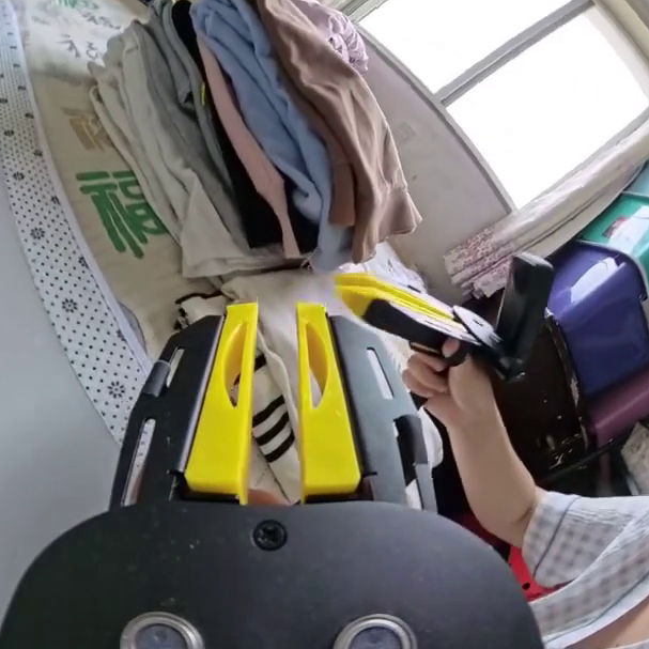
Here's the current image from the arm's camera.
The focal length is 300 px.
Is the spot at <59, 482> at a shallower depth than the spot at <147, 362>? Yes.
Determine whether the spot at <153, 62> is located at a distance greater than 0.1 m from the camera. Yes.
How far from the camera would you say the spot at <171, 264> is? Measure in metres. 0.253
